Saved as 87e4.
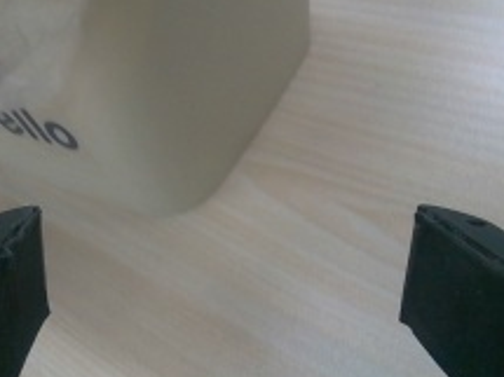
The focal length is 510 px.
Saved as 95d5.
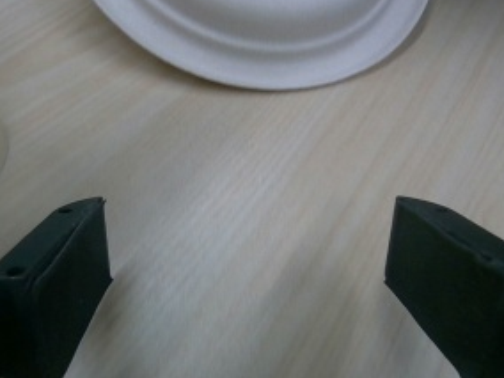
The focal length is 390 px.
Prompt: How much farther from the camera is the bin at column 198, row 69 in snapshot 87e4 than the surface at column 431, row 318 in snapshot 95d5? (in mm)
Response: 95

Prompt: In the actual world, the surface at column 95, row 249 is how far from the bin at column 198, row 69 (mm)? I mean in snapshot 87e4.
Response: 87

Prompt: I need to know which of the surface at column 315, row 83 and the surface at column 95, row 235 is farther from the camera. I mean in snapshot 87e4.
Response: surface at column 315, row 83

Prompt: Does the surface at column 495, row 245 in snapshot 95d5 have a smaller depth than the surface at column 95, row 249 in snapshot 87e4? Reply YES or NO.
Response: YES

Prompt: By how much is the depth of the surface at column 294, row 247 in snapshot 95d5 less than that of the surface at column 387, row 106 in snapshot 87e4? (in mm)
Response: 103

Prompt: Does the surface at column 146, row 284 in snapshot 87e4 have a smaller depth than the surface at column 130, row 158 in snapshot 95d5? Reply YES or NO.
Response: NO

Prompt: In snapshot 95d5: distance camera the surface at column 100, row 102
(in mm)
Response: 150

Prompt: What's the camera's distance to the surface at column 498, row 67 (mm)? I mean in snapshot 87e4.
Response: 235

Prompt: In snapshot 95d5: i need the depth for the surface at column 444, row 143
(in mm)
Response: 163

